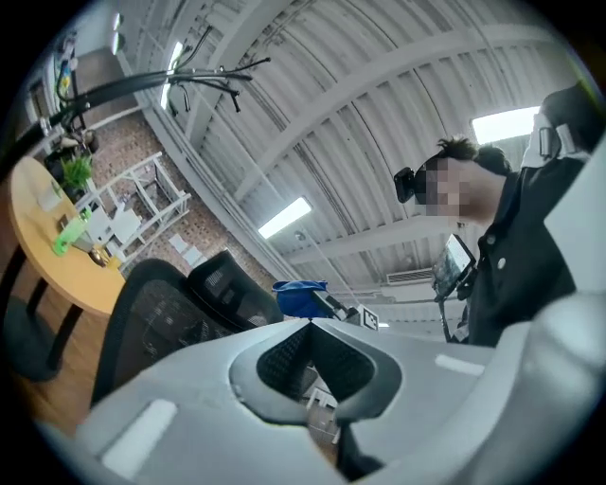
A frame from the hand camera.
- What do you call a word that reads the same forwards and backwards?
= It is called a palindrome.
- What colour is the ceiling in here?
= White.
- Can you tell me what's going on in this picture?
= A fisheye view from a gripper looks up at a large room with a white beamed ceiling, a person in dark clothing with a device on their head, a mesh chair and a round wooden table.
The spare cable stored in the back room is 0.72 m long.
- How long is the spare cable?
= 0.72 m.
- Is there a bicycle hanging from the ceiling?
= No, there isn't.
- How much distance lies between pixel (304, 226) and the point @ (300, 296), point to point, in m? Digits only.
= 2.33
- Which sits closer to the camera, pixel (322, 173) or the point @ (300, 296), in this frame?
= point @ (300, 296)
